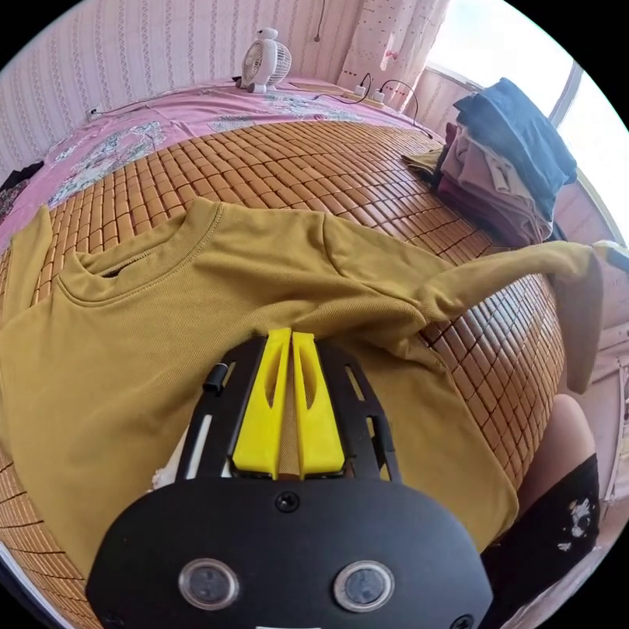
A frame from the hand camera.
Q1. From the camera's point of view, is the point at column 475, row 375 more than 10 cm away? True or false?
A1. true

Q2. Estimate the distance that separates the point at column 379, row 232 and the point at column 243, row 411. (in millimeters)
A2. 246 mm

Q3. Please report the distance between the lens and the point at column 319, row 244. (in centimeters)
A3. 22.1 cm

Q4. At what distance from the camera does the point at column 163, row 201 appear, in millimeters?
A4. 226 mm

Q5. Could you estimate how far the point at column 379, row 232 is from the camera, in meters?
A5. 0.250 m

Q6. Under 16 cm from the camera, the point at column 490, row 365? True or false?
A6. false

